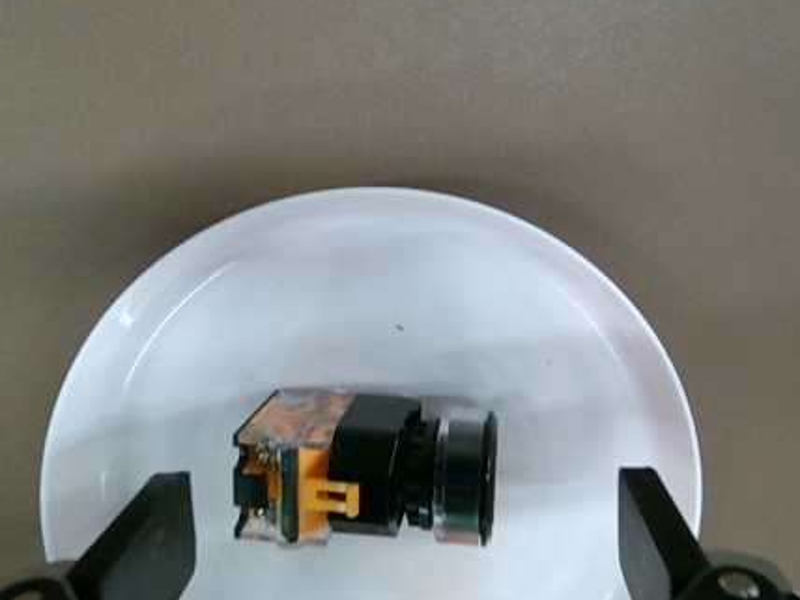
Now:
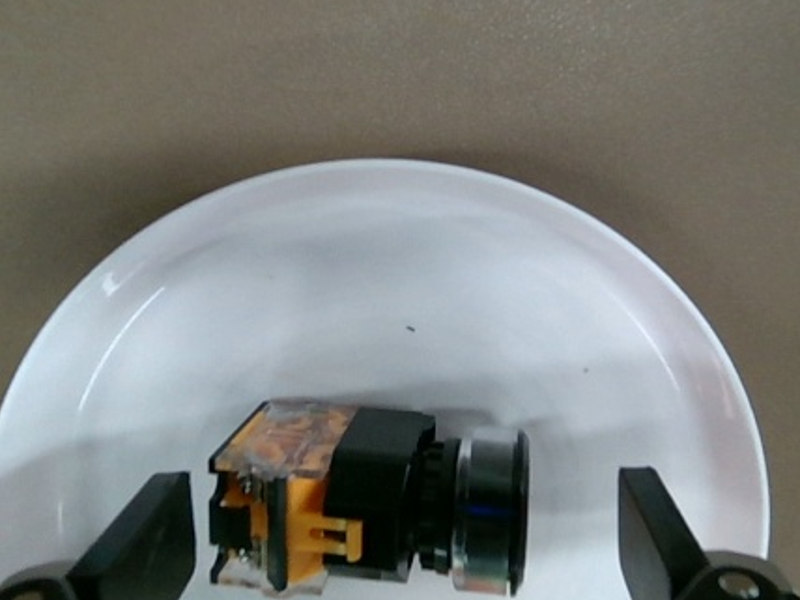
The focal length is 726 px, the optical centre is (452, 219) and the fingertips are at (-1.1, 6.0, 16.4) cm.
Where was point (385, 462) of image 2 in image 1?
[378, 437]
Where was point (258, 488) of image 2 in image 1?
[274, 459]
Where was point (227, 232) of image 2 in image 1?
[244, 248]
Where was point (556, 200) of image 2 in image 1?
[522, 222]
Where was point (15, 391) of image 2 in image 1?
[70, 382]
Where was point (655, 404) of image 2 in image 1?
[607, 392]
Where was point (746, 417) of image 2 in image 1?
[680, 402]
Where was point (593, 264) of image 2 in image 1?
[553, 274]
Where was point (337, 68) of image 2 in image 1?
[336, 109]
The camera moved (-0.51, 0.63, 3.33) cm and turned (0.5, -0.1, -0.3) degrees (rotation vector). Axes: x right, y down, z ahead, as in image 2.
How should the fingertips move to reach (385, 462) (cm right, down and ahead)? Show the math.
Same point in image 1: (378, 437)
Lens distortion: small
With the camera's turn undone = (378, 437) rotated by (-0.5, 0.1, 0.3) degrees = (378, 443)
Disparity in y = 443 − 462 = -19 px
Pixels from centre = 443 − 219 = 224 px
Depth = (focal length × move down − pixels from centre × move ahead) / disparity = (726 × 0.63 − 224 × 3.33) / (-19) = (457.38 − 745.92) / (-19) = -288.54 / (-19) = 15.2 cm
Right of the camera = (x − centre x) × depth / focal length = (385 − 452) × 15.2 / 726 = -1.4 cm
Down from the camera = (y − centre y) × depth / focal length = (462 − 219) × 15.2 / 726 = 5.1 cm
From the fingertips = (right, down, depth) − fingertips = (-1.4, 5.1, 15.2) − (-1.1, 6.0, 16.4) = (-0.3, -0.9, -1.2) cm
Between the fingers? yes
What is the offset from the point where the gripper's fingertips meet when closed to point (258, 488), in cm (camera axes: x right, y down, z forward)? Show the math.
Same point in image 1: (274, 459)
Lens distortion: small
With the camera's turn undone = (274, 459) rotated by (-0.5, 0.1, 0.3) degrees = (274, 465)
Disparity in y = 465 − 488 = -23 px
Pixels from centre = 465 − 219 = 246 px
Depth = (focal length × move down − pixels from centre × move ahead) / disparity = (726 × 0.63 − 246 × 3.33) / (-23) = (457.38 − 819.18) / (-23) = -361.8 / (-23) = 15.7 cm
Right of the camera = (x − centre x) × depth / focal length = (258 − 452) × 15.7 / 726 = -4.2 cm
Down from the camera = (y − centre y) × depth / focal length = (488 − 219) × 15.7 / 726 = 5.8 cm
From the fingertips = (right, down, depth) − fingertips = (-4.2, 5.8, 15.7) − (-1.1, 6.0, 16.4) = (-3.1, -0.2, -0.7) cm
Between the fingers? maybe
